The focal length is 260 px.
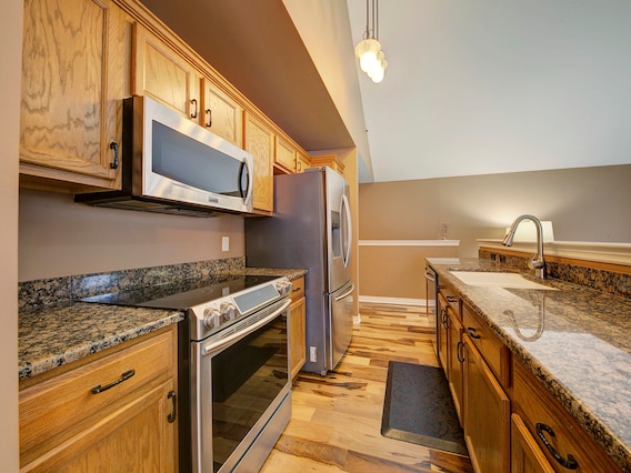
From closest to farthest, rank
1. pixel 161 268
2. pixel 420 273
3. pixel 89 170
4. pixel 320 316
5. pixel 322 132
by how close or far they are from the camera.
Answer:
pixel 89 170, pixel 161 268, pixel 320 316, pixel 322 132, pixel 420 273

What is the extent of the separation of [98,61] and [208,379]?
3.94ft

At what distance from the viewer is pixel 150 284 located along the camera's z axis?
1459mm

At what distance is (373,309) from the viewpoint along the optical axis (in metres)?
3.97

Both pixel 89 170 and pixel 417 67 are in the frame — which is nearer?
pixel 89 170

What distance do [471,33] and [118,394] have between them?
3668mm

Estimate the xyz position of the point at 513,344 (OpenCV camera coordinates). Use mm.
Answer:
(488, 265, 606)

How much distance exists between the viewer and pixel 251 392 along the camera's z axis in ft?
4.06

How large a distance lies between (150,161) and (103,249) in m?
0.54

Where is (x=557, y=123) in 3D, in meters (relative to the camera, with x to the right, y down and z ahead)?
(3.15, -1.47, 3.19)

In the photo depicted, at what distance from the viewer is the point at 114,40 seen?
101cm

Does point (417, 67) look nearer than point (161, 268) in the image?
No

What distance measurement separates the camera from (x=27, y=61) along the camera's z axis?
786mm

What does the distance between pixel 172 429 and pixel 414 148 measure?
4.06 m

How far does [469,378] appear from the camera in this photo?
1.15 meters

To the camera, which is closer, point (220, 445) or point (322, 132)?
point (220, 445)

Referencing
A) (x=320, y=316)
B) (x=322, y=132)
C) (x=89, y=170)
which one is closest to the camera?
(x=89, y=170)

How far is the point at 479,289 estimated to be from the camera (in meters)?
1.21

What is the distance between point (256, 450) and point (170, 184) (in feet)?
4.21

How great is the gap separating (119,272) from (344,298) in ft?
5.49

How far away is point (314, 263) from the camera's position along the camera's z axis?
206 cm

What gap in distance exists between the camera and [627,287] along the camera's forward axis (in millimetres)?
991

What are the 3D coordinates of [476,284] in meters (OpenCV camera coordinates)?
(0.90, 0.27, 1.40)
